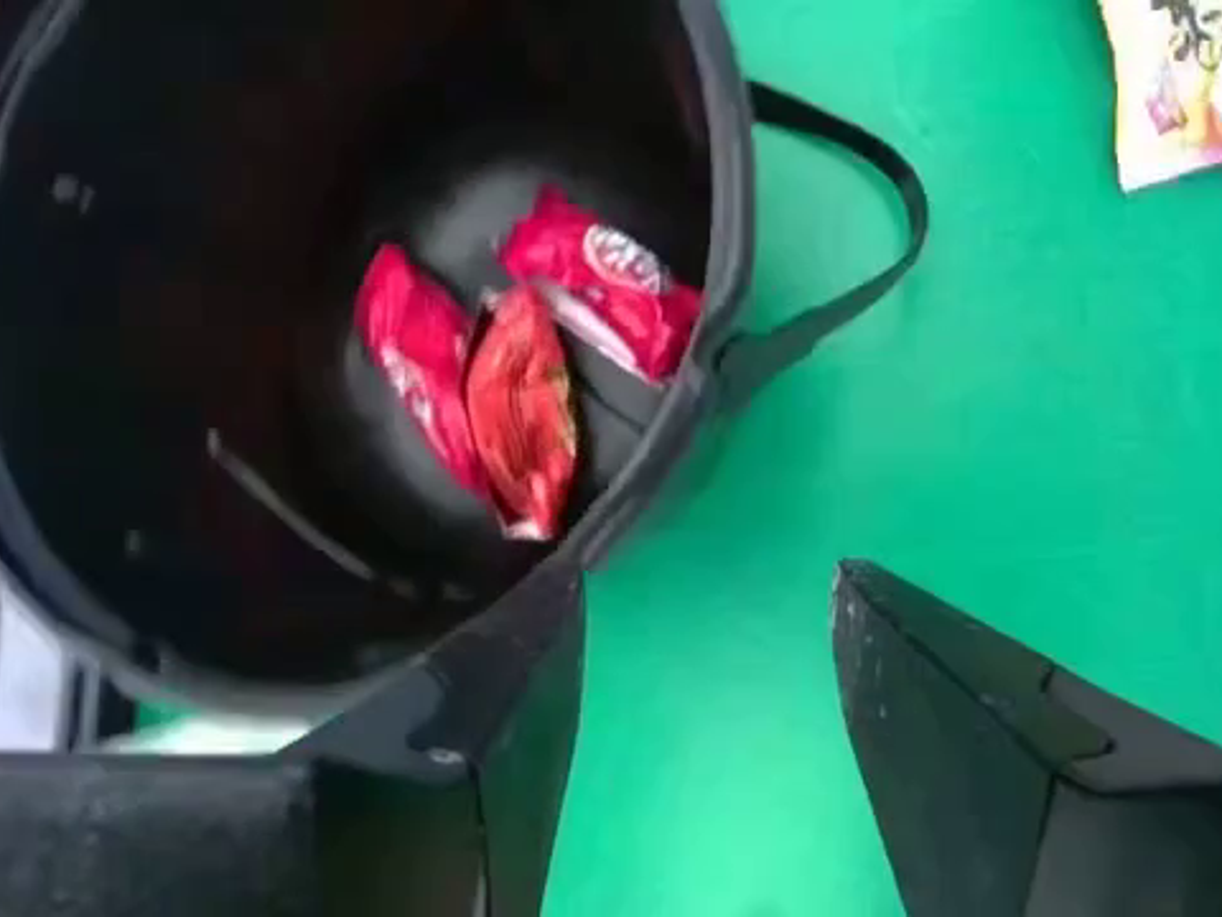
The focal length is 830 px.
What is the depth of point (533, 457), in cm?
25.0
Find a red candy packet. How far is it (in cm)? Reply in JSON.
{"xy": [635, 309], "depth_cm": 24.1}
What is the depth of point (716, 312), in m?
0.124
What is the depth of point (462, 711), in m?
0.068
